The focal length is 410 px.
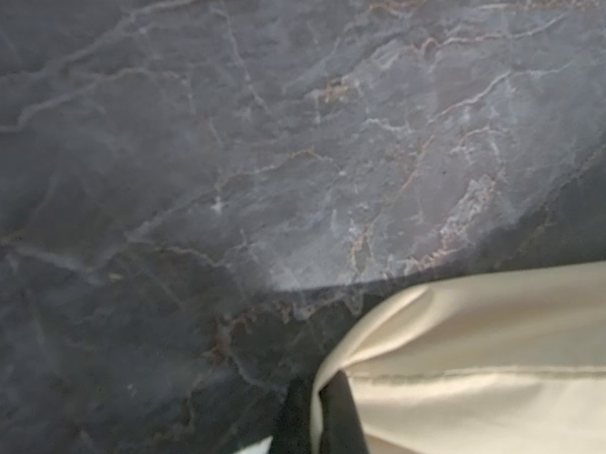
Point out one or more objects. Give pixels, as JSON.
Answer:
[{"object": "beige sleeve", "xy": [575, 387]}]

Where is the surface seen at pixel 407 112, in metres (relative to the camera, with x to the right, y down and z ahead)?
(0.025, -0.026, 0.094)

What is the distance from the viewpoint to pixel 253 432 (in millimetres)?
98

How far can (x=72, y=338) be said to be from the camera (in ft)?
0.254

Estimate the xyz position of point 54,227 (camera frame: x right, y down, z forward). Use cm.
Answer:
(-4.3, 0.0, 7.2)

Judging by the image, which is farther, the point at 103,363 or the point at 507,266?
the point at 507,266

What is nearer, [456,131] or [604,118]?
[456,131]

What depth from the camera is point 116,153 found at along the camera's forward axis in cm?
7.2

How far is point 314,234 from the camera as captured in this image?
92 mm

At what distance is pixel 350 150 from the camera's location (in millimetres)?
90

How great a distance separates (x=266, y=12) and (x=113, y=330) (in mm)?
64

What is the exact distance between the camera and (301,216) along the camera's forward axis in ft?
0.293

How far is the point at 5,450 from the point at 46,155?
0.050 m

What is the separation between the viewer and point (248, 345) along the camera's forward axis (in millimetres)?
92

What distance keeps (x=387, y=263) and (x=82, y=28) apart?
0.079m

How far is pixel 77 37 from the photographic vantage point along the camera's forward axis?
0.066 meters

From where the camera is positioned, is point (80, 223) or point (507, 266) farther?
point (507, 266)

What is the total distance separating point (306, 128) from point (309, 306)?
3.8 cm
